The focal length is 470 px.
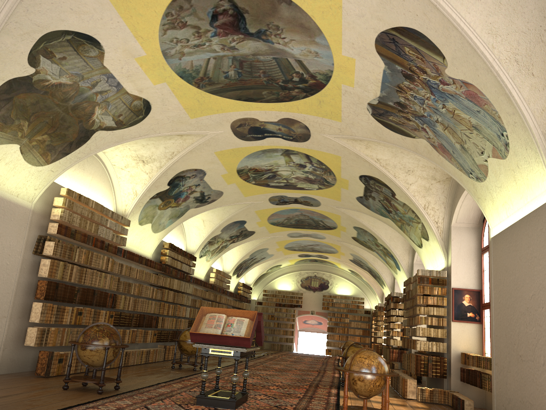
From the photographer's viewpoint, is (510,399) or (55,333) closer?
(510,399)

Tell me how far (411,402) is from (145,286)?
1014 centimetres

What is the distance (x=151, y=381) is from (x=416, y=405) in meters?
7.04

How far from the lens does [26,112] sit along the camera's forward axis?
1030cm

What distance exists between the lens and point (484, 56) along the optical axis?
729 cm

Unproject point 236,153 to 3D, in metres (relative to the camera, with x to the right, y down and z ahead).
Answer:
(-1.25, -2.09, 16.21)

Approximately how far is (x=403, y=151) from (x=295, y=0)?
6.39 metres

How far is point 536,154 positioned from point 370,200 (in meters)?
10.5

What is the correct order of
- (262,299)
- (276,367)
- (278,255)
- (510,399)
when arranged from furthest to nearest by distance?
(262,299)
(278,255)
(276,367)
(510,399)

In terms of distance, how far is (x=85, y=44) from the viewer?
955 cm

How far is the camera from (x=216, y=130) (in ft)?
47.1

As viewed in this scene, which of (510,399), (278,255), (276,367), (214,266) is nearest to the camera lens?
(510,399)

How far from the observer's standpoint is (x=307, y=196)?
68.9 feet

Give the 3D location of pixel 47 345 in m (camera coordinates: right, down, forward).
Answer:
(-5.76, 3.35, 12.09)

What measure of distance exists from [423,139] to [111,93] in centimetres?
744

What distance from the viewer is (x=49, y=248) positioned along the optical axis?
481 inches

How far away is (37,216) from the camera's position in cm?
1239

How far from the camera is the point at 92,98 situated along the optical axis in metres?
11.1

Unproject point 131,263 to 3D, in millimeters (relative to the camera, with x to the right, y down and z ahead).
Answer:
(-5329, 1869, 17863)

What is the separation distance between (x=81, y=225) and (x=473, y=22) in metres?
10.9

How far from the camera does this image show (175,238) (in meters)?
22.5

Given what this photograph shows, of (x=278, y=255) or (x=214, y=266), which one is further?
(x=278, y=255)

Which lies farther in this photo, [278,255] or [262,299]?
[262,299]
